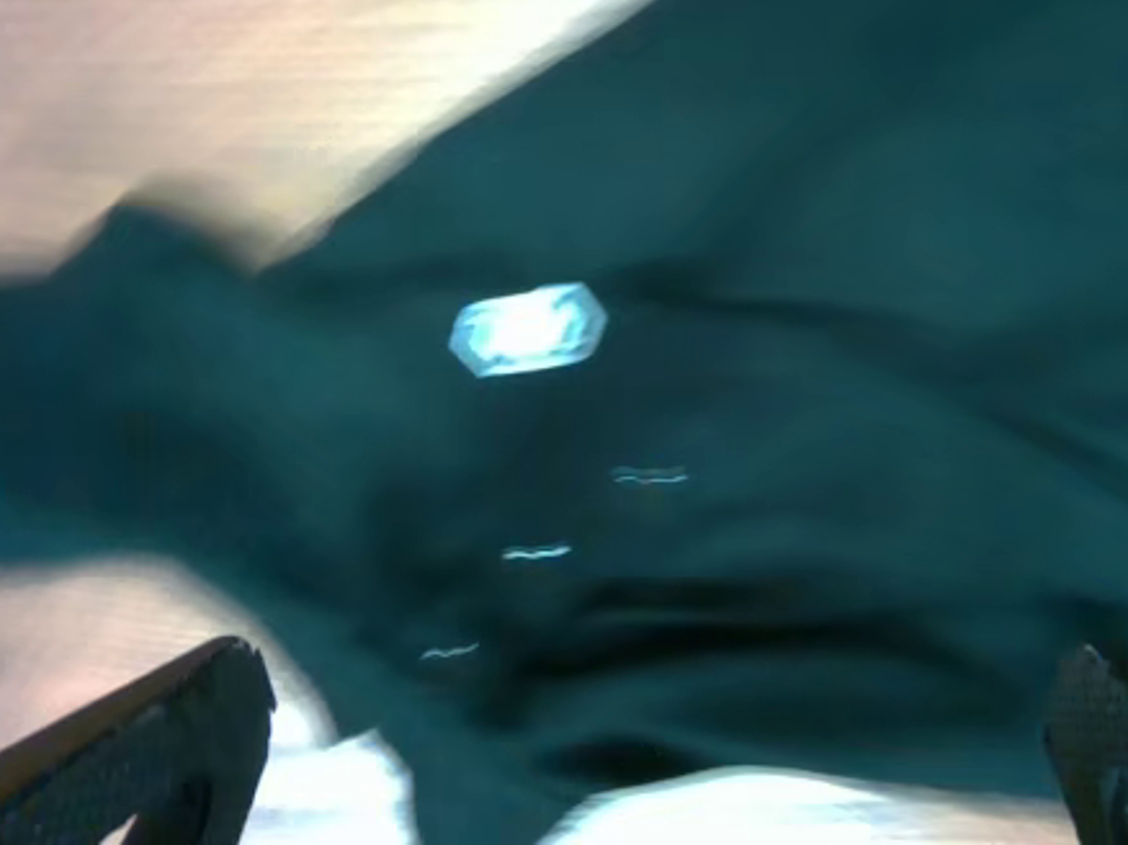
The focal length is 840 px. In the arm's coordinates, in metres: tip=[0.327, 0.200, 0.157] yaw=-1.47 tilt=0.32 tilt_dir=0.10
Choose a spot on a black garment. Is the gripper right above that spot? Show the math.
Black garment: pixel (1005, 191)
Going straight down, the gripper lands at: (658, 439)
Error right in the image ~ 0.102 m
Error up in the image ~ 0.075 m
Image right, in the arm's axes = (cos(yaw), sin(yaw)) = (cos(-1.47), sin(-1.47)) = (0.101, -0.995)
Image up, in the arm's axes = (-sin(yaw), cos(yaw)) = (0.995, 0.101)
Move = error right * image right + error up * image up = 0.102 * (0.101, -0.995) + 0.075 * (0.995, 0.101) = (0.085, -0.094) m
Target = tip + move = (0.327, 0.200) + (0.085, -0.094) = (0.412, 0.106) m
Length of the move = sqrt(0.085**2 + (-0.094)**2) = 0.127 m
Lined up (within 0.02 m)? 0.127 >= 0.02, so no
